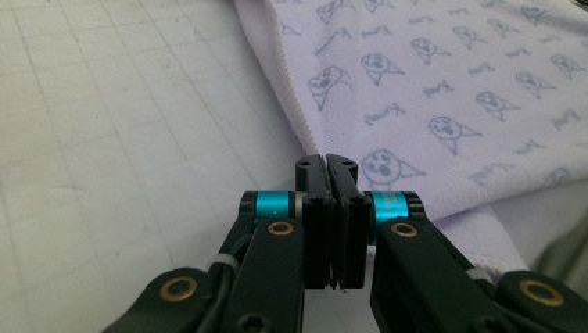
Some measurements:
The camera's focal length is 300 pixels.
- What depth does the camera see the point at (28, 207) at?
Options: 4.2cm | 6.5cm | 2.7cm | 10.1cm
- 10.1cm
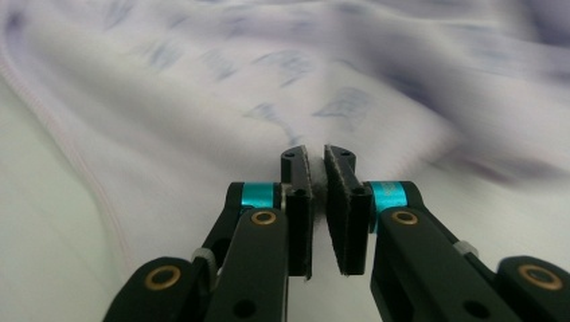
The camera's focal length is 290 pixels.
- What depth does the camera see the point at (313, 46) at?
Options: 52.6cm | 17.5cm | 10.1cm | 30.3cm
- 17.5cm
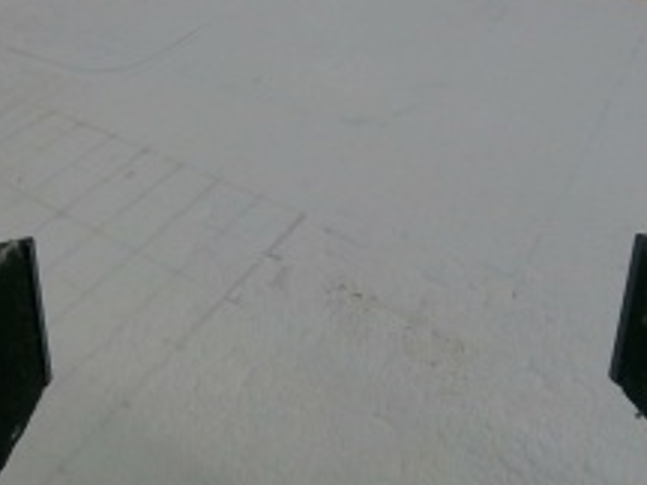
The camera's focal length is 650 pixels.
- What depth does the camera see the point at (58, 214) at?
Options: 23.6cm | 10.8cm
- 23.6cm
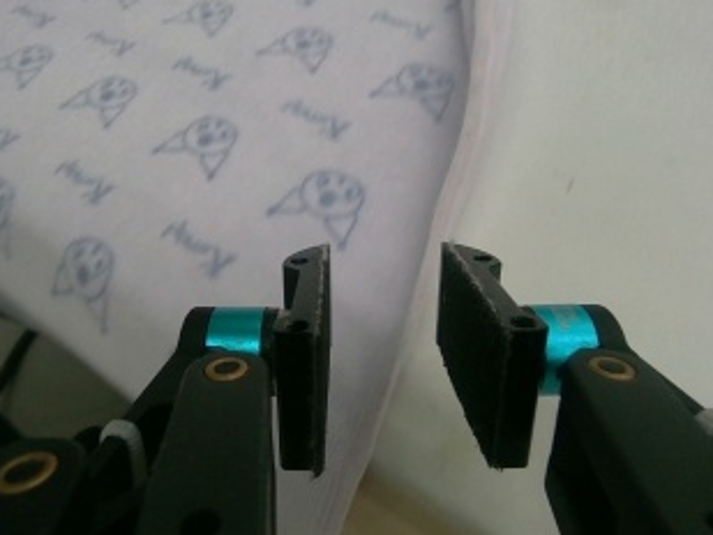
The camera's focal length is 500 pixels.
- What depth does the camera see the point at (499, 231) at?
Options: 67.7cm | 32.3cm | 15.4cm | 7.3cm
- 15.4cm
